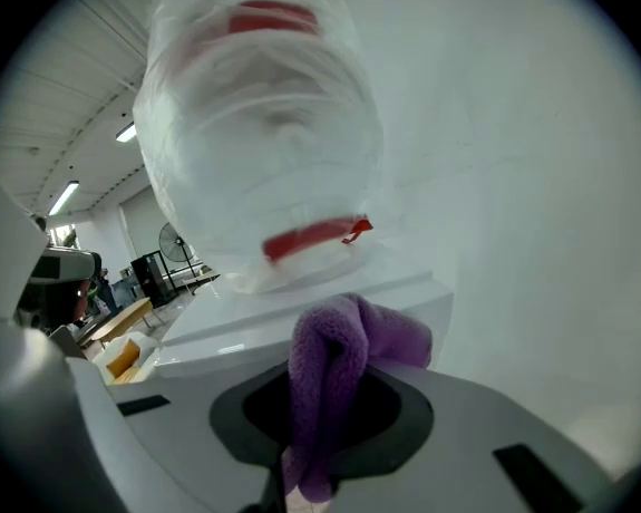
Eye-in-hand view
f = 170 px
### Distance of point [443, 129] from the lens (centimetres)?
Somewhere near 28.6 cm.

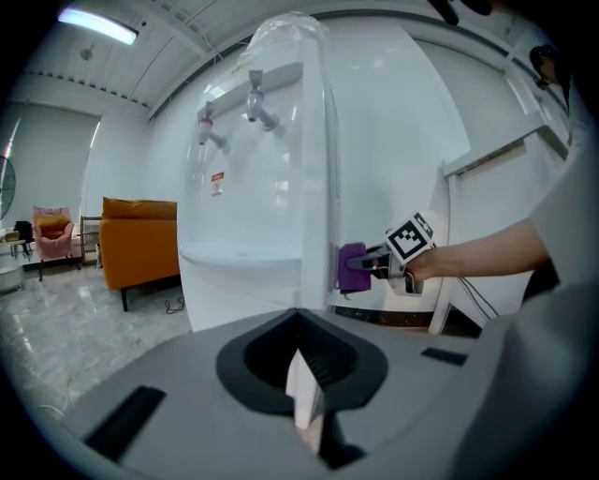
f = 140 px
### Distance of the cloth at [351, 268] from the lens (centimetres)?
Somewhere near 33.3 cm.

